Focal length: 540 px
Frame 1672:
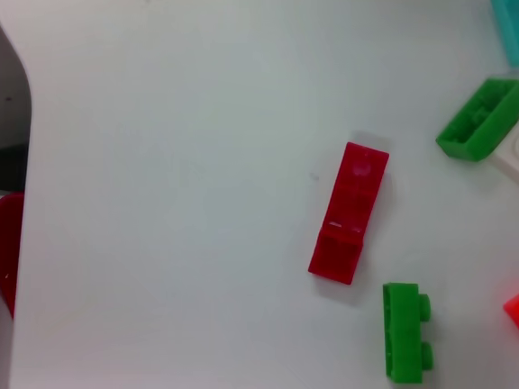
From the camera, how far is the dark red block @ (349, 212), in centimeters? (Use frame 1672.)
19.4cm

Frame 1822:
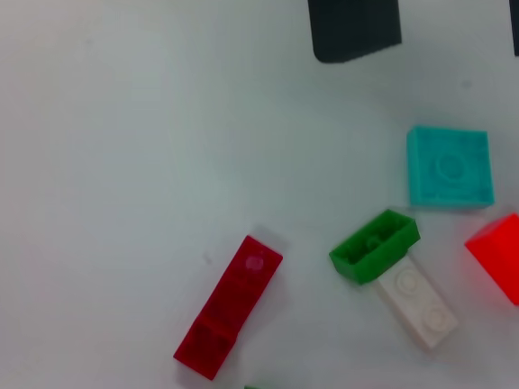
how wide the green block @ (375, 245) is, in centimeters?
1.9cm

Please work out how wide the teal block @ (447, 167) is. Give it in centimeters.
3.3cm

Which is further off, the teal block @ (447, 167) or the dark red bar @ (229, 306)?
the teal block

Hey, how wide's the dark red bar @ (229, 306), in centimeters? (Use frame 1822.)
1.5cm

